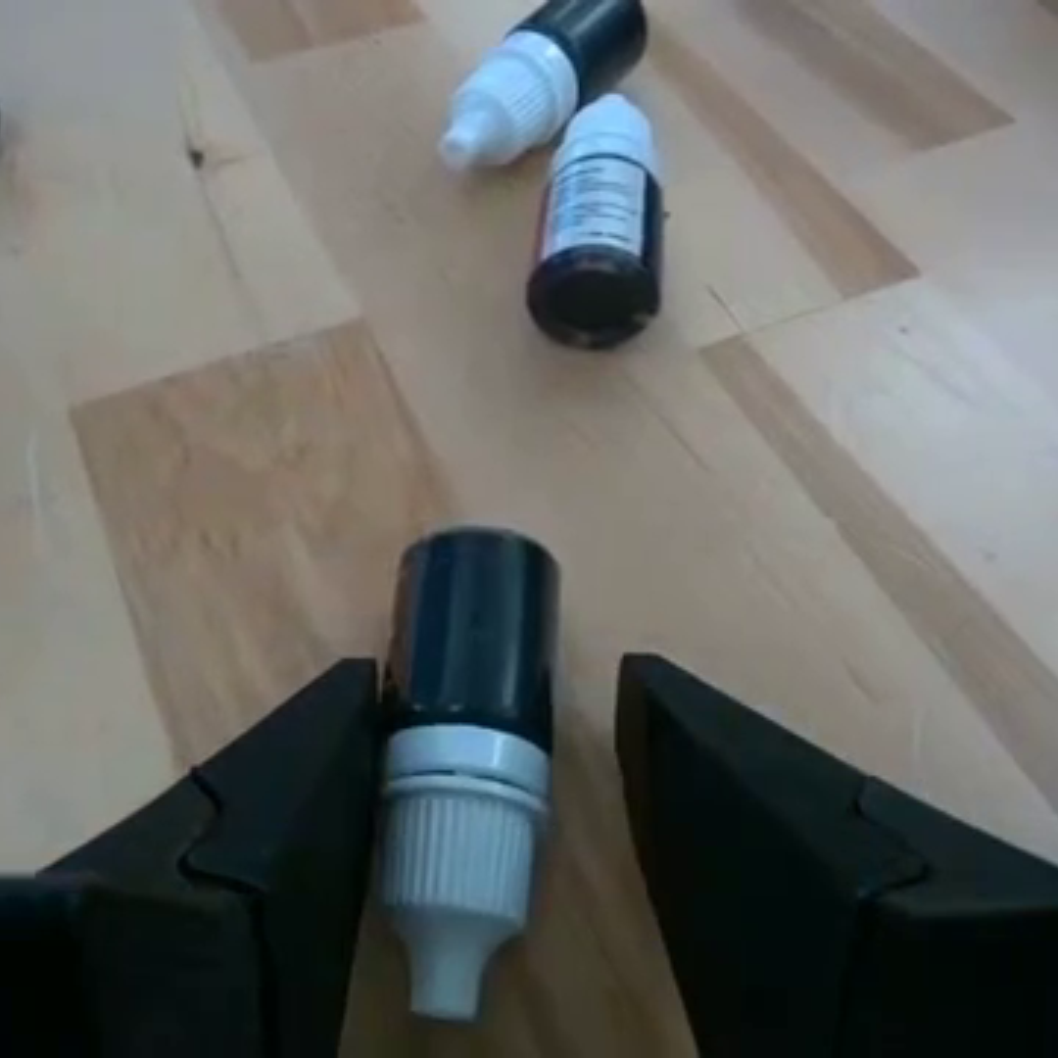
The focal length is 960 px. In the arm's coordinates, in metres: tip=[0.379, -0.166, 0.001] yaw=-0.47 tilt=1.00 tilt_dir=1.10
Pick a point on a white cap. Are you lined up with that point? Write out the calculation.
White cap: pixel (465, 777)
Going straight down, the gripper lands at: (505, 704)
Offset right in the image ≈ -0.006 m
Offset up in the image ≈ -0.013 m
Image right, in the arm's axes = (cos(yaw), sin(yaw)) = (cos(-0.47), sin(-0.47)) = (0.892, -0.453)
Image up, in the arm's axes = (-sin(yaw), cos(yaw)) = (0.453, 0.892)
Move = offset right × image right + offset up × image up = -0.006 × (0.892, -0.453) + (-0.013) × (0.453, 0.892) = (-0.011, -0.009) m
Goal = tip + move = (0.379, -0.166) + (-0.011, -0.009) = (0.368, -0.175) m
Length of the move = √((-0.011)² + (-0.009)²) = 0.014 m
Lined up (within 0.02 m)? 0.014 < 0.02, so yes
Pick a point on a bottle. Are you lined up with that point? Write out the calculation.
Bottle: pixel (571, 48)
Going straight down, the gripper lands at: (505, 704)
Offset right in the image ≈ 0.016 m
Offset up in the image ≈ 0.112 m
Image right, in the arm's axes = (cos(yaw), sin(yaw)) = (cos(-0.47), sin(-0.47)) = (0.892, -0.453)
Image up, in the arm's axes = (-sin(yaw), cos(yaw)) = (0.453, 0.892)
Move = offset right × image right + offset up × image up = 0.016 × (0.892, -0.453) + 0.112 × (0.453, 0.892) = (0.065, 0.093) m
Goal = tip + move = (0.379, -0.166) + (0.065, 0.093) = (0.444, -0.073) m
Length of the move = √(0.065² + 0.093²) = 0.113 m
Lined up (within 0.02 m)? 0.113 ≥ 0.02, so no
